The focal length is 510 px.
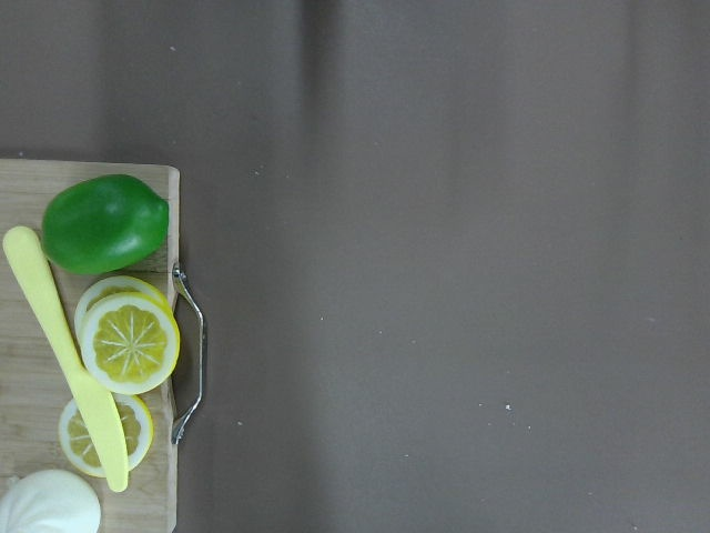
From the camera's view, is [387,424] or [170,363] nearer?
[170,363]

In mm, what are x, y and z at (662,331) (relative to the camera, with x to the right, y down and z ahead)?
(200, 43, 334)

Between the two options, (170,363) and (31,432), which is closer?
(170,363)

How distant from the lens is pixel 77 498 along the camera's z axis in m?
0.32

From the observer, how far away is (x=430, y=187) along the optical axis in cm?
32.6

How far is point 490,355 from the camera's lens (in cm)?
33.6

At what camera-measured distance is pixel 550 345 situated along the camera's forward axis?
1.099 ft

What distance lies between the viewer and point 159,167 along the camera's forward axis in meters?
0.31

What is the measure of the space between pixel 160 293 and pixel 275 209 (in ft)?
0.29

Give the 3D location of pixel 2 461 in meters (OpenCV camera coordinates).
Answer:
(-0.228, 0.127, 0.329)

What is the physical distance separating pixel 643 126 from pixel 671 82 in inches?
1.23

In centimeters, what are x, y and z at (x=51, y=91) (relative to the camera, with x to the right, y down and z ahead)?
(-19.1, -10.9, 32.0)

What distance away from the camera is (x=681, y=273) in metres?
0.33

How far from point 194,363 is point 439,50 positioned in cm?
25.3

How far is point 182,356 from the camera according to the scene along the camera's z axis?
0.33 metres

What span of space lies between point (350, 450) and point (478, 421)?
0.09 m

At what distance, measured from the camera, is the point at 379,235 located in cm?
32.9

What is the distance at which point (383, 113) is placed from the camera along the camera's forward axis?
32.2 cm

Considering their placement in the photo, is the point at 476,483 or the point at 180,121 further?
the point at 476,483

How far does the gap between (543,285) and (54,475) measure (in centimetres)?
33.3

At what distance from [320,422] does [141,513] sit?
0.13m
